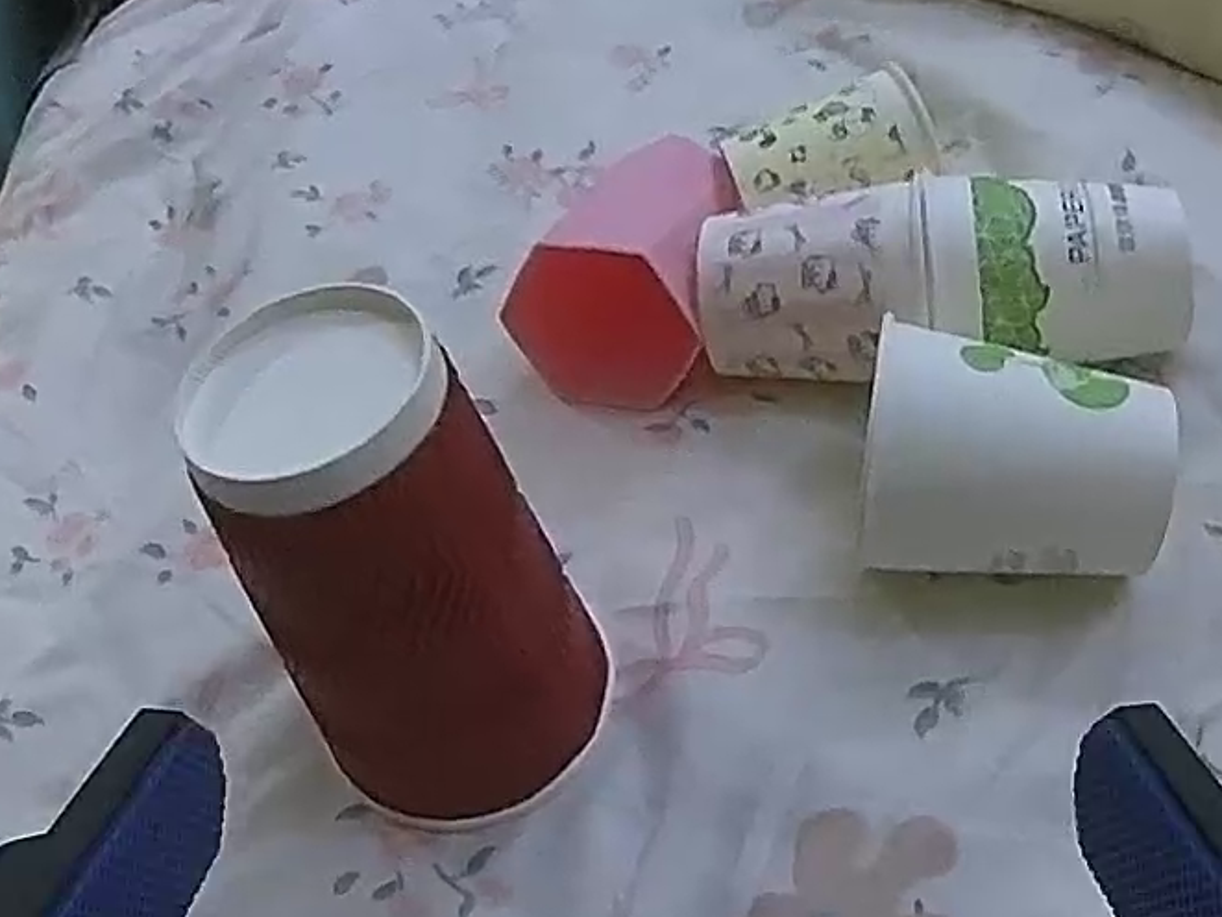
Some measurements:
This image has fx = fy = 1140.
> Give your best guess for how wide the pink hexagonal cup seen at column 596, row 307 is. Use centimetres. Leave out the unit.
5.3
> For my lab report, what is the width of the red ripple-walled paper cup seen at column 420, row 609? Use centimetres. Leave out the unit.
6.5
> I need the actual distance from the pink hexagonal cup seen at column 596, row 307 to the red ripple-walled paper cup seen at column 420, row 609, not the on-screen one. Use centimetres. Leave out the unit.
14.7
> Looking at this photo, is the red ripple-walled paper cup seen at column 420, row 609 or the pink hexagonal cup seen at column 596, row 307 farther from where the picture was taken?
pink hexagonal cup
